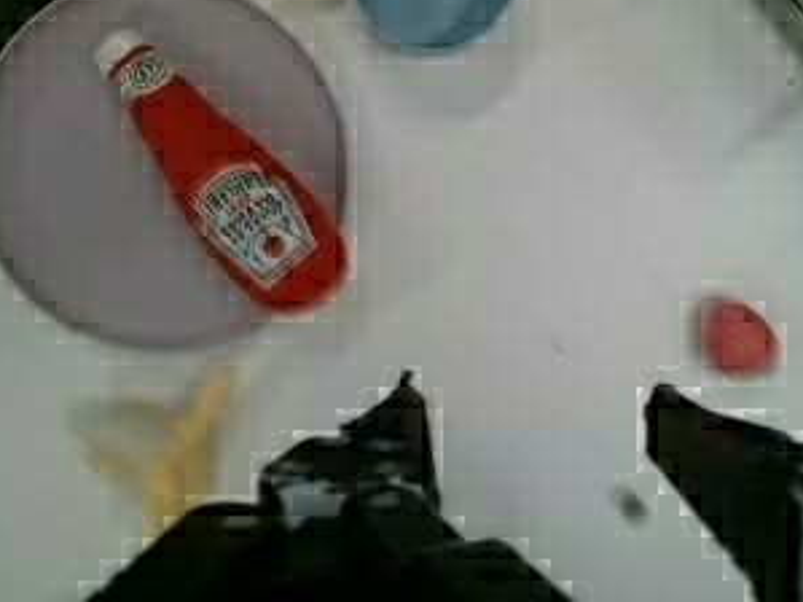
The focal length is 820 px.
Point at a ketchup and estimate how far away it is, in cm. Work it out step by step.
Location: (267, 229)
Opposite edges: (102, 43), (323, 296)
Size in pixels = sqrt((323 - 102)^2 + (296 - 43)^2) = 336 px
True size ≈ 21.6 cm
Depth = focal length * true size / size in pixels = 820 * 21.6 / 336 = 52.7 cm
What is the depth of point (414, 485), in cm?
11.7
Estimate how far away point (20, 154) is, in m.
0.535
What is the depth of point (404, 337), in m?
0.558
